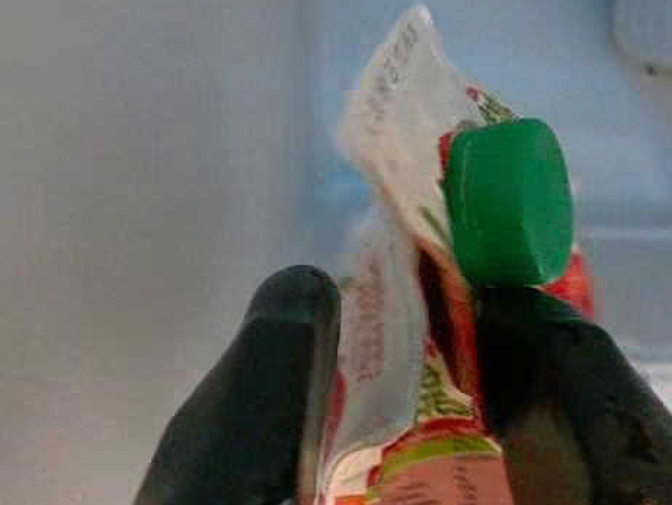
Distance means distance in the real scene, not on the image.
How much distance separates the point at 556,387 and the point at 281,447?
0.03 m

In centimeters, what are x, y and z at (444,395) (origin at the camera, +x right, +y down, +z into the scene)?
(1.8, 2.3, 9.7)

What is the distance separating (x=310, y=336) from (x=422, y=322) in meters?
0.03

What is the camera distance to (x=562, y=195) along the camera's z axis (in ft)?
0.31

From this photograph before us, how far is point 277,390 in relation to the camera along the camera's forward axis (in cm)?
6.5

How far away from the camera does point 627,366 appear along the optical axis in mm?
70

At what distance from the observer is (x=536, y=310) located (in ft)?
0.27

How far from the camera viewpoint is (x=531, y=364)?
0.08m

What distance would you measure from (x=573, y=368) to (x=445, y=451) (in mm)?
36

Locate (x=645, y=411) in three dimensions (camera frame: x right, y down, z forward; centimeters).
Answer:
(3.4, 1.8, 6.4)

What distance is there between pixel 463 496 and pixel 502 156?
56mm

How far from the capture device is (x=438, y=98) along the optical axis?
0.10 m

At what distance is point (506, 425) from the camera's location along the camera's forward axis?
8.9 cm

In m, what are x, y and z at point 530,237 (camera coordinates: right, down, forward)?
(0.029, -0.002, 0.086)

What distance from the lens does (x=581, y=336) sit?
0.244 feet

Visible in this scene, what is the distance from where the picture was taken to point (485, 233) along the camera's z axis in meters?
0.09
